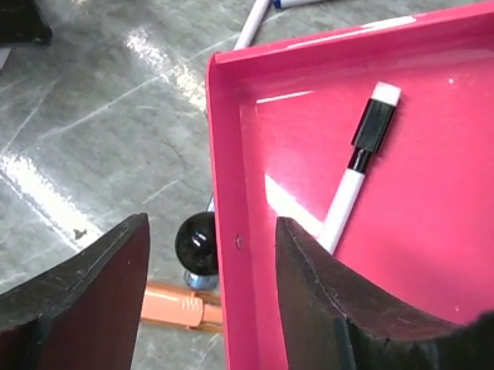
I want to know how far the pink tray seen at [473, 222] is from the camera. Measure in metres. 0.211 meters
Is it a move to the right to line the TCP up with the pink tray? yep
